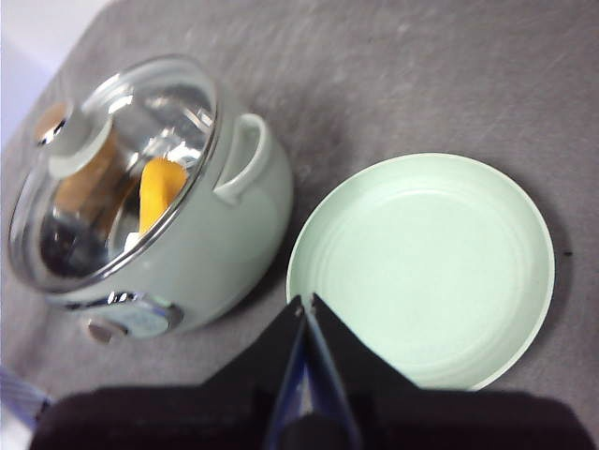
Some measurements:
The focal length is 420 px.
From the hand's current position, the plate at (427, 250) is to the right.
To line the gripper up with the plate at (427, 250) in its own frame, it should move 9.7 centimetres right and 7.0 centimetres down.
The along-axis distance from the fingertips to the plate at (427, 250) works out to 19.1 centimetres.
